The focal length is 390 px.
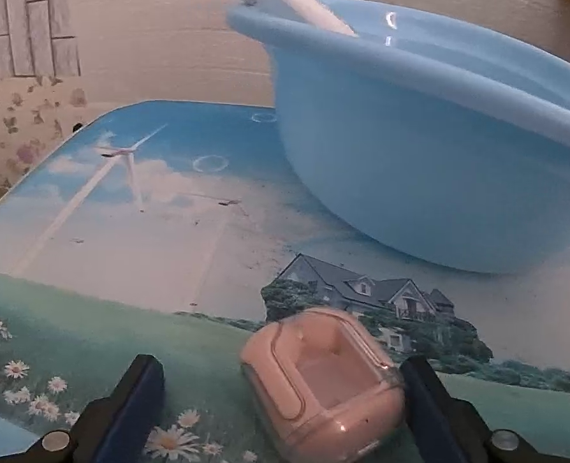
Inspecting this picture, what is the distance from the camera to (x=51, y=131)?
834mm

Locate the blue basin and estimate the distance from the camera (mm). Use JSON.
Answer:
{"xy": [449, 132], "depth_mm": 110}

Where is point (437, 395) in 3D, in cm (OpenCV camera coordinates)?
(3.8, 4.0, 8.7)

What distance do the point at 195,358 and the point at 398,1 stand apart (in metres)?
0.63

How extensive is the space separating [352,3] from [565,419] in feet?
0.98

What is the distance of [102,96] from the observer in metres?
0.75

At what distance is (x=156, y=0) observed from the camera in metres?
0.60

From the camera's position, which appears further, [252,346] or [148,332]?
[148,332]

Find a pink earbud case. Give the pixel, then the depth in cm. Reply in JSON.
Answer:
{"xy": [324, 388], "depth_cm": 9.9}

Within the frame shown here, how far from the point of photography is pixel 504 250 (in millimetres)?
146

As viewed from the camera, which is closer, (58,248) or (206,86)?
(58,248)

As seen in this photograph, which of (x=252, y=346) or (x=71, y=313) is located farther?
(x=71, y=313)

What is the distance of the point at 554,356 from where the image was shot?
13.7cm

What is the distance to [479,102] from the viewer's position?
0.286 ft

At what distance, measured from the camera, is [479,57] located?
0.878ft

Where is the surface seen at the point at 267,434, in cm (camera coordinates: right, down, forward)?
(-0.5, 6.3, 11.0)

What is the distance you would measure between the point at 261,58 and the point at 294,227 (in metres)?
0.56

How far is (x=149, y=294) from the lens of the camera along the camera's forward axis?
0.15 metres

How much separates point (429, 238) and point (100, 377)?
0.452 feet
